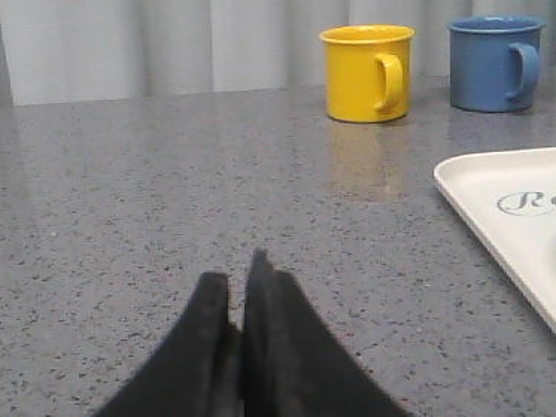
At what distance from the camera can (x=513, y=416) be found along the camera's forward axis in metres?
0.255

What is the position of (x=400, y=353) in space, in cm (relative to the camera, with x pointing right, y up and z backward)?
(4.7, -5.6, -29.0)

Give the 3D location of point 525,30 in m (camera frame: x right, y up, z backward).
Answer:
(0.191, 0.138, -0.567)

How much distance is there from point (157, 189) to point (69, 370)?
0.196 metres

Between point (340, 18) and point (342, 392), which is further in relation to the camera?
point (340, 18)

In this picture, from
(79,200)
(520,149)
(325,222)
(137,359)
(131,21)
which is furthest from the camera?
(131,21)

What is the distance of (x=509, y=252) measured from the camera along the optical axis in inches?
14.23

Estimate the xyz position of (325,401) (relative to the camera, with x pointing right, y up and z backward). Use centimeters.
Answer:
(0.5, -2.0, -8.0)

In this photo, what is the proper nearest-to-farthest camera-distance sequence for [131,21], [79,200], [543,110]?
[79,200]
[543,110]
[131,21]

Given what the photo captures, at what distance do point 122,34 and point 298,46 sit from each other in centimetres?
17.4

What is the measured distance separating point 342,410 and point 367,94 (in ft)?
1.675

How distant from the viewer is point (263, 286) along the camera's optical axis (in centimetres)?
11.6

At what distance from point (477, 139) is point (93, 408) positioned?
0.360 metres

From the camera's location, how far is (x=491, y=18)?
0.624m

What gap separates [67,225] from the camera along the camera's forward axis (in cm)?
42.3

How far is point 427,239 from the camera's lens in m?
0.382

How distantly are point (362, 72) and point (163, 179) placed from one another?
184mm

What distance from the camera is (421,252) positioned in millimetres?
368

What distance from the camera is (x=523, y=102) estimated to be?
23.27 inches

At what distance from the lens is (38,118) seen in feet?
2.187

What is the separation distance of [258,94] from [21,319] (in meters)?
0.420

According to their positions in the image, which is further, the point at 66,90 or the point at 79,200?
the point at 66,90

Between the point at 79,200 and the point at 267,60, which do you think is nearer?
the point at 79,200
